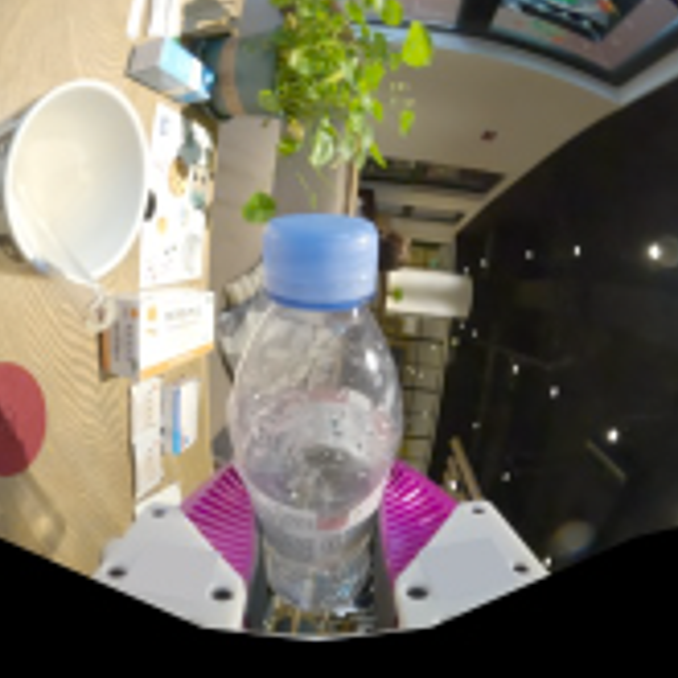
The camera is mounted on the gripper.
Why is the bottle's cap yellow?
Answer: It isn't yellow; it's blue.
So how far away from us is the point at 610,293 in this picture?
Answer: Seen from the camera, the point at 610,293 lies at a depth of 2.20 metres.
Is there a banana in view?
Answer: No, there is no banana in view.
As seen in the photo, which lies farther from the camera: the green leafy plant at 343,63 or the white cup at 71,178?
Answer: From the camera's viewpoint, the farther of the green leafy plant at 343,63 and the white cup at 71,178 is the green leafy plant.
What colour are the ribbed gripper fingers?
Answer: The ribbed gripper fingers are magenta.
